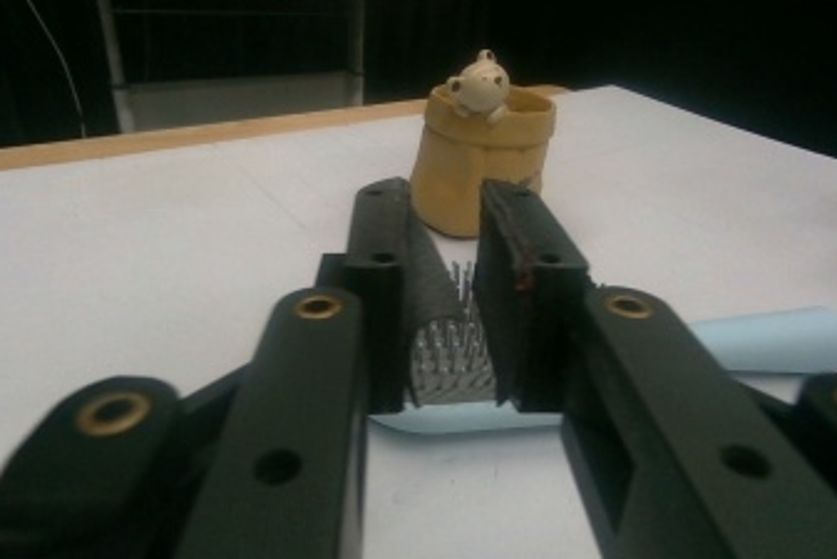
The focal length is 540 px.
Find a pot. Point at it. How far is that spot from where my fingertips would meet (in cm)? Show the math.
Where the fingertips would meet: pixel (462, 290), depth ≈ 11.2 cm
Pot: pixel (485, 160), depth ≈ 30.1 cm
Ahead = object depth − fingertip depth = 30.1 − 11.2 = 18.9 cm
Right of the fingertips ≈ 2.9 cm
Down from the fingertips ≈ -6.4 cm
Straight-line distance = √(ahead² + right² + down²) = √(18.9² + 2.9² + (-6.4)²) = 20.2 cm
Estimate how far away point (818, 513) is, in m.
0.05
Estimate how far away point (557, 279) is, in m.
0.08
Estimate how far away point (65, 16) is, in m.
1.35
